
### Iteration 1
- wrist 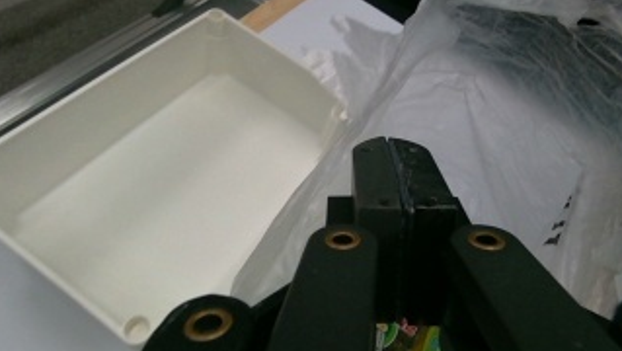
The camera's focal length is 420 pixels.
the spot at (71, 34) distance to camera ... 141.5 centimeters.
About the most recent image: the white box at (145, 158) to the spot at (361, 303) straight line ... 42.8 centimeters.

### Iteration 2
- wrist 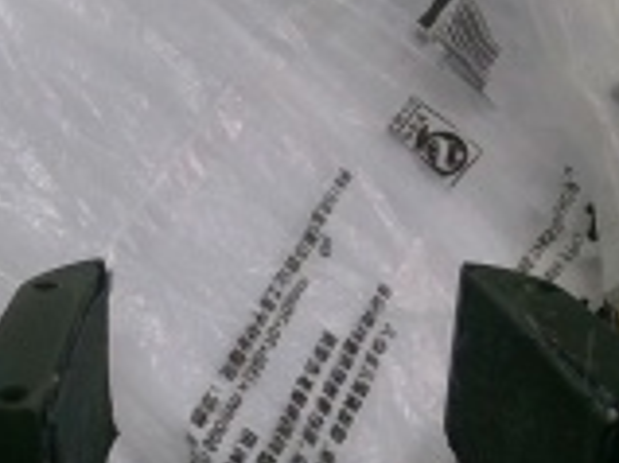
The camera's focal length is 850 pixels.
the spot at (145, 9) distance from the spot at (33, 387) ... 12.7 centimeters.
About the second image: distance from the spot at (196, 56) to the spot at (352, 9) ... 5.1 centimeters.

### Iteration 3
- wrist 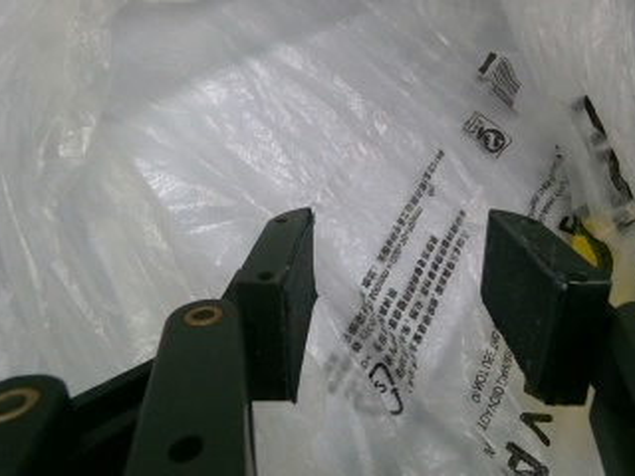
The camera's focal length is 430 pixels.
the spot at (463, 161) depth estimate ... 18.2 centimeters.
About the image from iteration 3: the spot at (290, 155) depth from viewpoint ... 15.4 centimeters.
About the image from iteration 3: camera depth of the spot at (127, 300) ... 12.1 centimeters.
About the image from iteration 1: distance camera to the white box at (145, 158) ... 44.8 centimeters.
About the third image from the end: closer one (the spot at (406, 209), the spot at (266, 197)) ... The spot at (406, 209).
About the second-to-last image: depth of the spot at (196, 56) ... 18.7 centimeters.
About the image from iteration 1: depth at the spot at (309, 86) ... 45.8 centimeters.
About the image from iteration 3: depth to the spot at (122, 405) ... 6.9 centimeters.
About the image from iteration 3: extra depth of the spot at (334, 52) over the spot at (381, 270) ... 2.6 centimeters.
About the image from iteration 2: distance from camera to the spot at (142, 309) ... 15.2 centimeters.
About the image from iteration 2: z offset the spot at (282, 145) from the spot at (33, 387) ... 11.5 centimeters.
